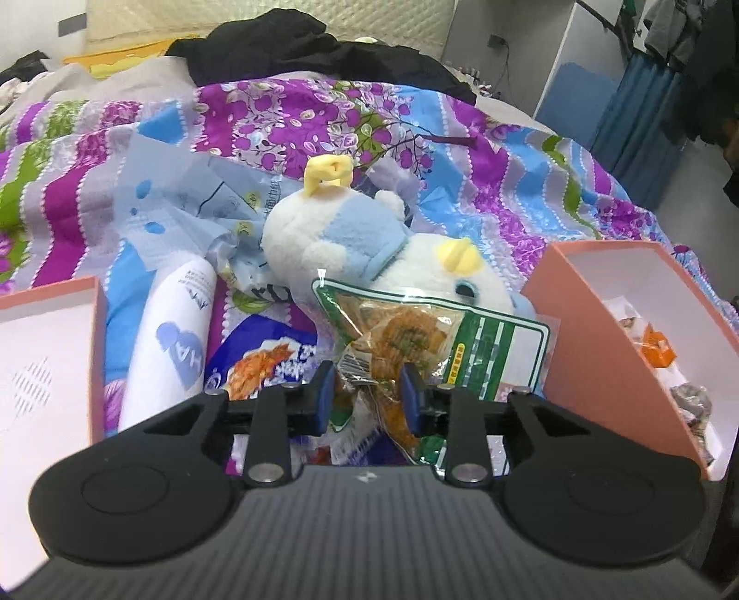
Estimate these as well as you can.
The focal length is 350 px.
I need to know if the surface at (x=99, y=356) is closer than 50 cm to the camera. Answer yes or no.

yes

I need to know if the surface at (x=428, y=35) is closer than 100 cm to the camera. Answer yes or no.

no

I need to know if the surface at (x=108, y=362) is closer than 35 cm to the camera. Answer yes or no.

yes

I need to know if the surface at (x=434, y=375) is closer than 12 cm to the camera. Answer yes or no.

no

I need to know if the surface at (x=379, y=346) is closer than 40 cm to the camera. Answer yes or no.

yes

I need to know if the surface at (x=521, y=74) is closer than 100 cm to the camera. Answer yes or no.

no

